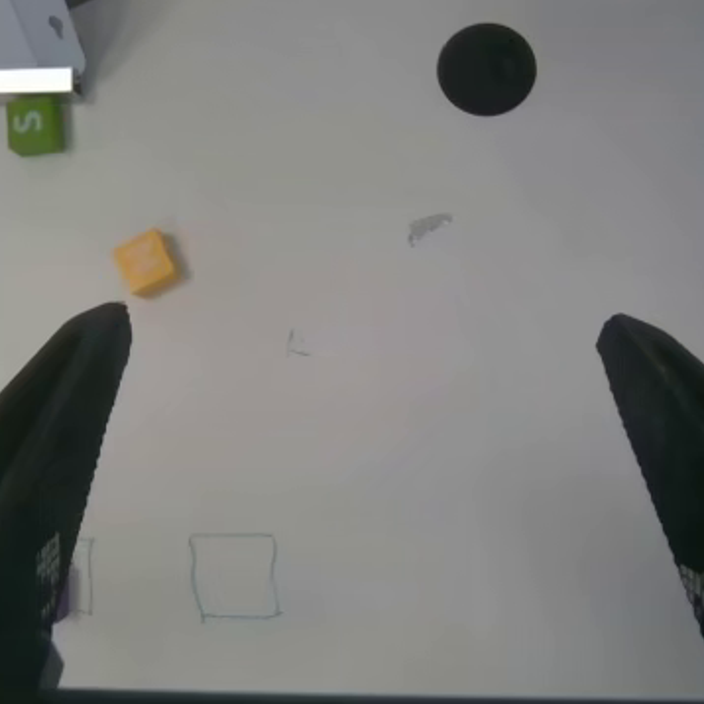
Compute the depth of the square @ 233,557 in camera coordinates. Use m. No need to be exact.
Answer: around 0.37 m
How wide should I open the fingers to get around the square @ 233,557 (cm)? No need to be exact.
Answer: around 5 cm
